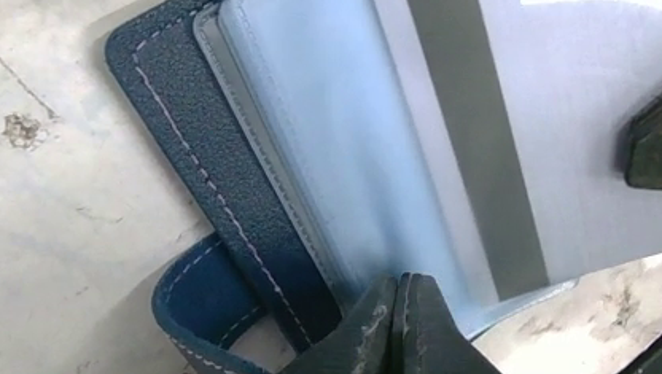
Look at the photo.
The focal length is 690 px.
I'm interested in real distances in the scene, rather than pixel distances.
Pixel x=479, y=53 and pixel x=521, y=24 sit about 10 millimeters from each other.
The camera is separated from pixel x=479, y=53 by 133 millimeters.
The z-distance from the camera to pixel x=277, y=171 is 132 millimeters.
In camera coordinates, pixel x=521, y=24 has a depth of 132 millimeters.
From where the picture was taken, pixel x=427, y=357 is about 94 millimeters away.
